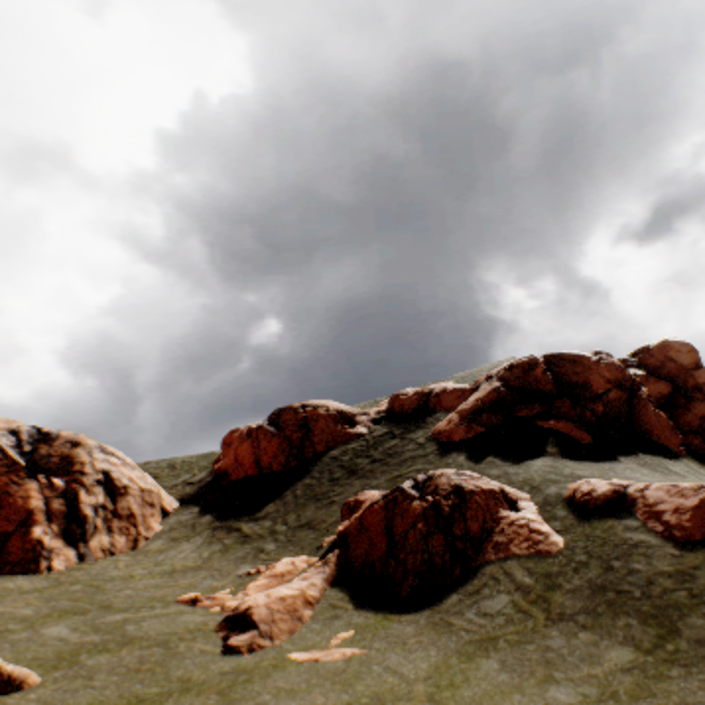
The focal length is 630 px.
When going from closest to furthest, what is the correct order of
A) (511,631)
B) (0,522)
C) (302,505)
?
(511,631)
(0,522)
(302,505)

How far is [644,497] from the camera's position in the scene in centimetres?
1787

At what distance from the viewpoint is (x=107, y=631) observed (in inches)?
664

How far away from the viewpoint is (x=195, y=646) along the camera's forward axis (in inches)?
620

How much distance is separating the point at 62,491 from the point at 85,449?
8.25ft

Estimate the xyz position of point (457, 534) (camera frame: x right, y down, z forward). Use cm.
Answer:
(327, 561, 1856)

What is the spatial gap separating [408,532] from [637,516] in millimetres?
6846

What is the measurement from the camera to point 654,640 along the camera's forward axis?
12877 millimetres

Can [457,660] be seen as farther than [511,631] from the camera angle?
No

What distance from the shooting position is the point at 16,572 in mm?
22346

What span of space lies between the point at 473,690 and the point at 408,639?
2.80m

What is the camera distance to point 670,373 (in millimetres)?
35798

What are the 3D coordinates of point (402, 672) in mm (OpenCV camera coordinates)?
(1168, 7068, 13478)

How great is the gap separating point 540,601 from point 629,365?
25355mm

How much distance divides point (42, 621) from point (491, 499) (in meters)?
12.8

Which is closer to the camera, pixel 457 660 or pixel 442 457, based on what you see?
pixel 457 660

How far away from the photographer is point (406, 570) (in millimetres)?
17988

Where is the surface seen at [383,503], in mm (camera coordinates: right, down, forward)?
(1145, 5132, 20802)

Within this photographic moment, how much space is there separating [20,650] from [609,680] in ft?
43.5

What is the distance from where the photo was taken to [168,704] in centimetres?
1278

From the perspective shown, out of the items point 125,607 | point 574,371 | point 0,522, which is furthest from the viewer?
point 574,371

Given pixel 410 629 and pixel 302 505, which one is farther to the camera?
pixel 302 505

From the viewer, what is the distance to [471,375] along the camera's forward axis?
34558mm
